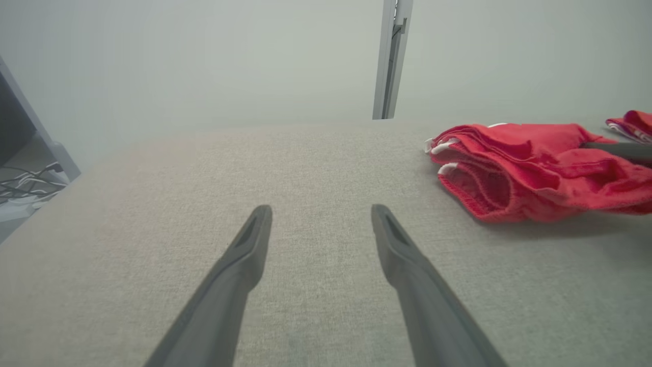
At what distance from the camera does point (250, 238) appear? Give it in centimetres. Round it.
8 centimetres.
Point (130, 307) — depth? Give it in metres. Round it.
0.16 metres.
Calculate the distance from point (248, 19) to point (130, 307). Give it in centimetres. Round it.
65 centimetres.
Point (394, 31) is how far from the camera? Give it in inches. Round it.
25 inches.
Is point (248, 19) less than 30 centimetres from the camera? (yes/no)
No.
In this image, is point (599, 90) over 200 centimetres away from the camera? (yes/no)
No.
